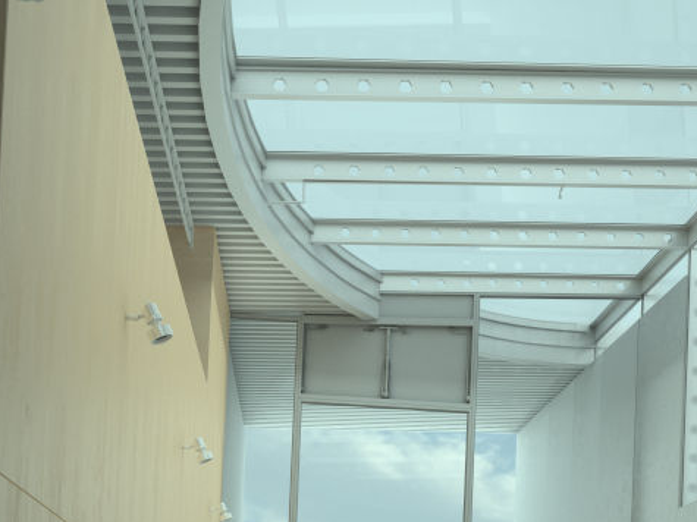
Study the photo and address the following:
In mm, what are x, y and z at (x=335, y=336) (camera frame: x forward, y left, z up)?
(14639, 154, -844)

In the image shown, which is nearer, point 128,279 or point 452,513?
point 128,279

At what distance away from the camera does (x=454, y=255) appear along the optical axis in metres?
14.3

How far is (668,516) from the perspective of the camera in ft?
41.7

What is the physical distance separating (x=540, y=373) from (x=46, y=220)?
10965 mm

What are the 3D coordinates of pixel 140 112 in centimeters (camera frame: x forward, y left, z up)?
(943, 143, 96)

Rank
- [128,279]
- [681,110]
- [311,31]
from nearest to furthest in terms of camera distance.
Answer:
[128,279], [311,31], [681,110]

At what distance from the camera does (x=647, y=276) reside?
580 inches

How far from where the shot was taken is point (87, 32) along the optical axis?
4974mm

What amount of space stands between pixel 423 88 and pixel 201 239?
280 cm

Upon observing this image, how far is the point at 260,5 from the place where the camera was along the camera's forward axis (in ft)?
29.8

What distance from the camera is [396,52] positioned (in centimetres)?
974

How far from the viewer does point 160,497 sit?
7550mm

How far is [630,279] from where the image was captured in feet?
49.2

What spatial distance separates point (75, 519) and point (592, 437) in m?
10.5

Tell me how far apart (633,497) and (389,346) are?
329cm

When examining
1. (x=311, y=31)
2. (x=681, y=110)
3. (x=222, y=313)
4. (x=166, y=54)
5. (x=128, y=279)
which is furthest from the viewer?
(x=222, y=313)

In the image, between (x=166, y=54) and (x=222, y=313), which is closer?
(x=166, y=54)

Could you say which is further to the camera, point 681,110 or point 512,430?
point 512,430

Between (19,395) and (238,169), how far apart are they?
21.8 feet

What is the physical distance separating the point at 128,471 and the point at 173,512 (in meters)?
2.38

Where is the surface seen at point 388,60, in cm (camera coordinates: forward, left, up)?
(985, -30, 136)

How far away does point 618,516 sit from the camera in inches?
555
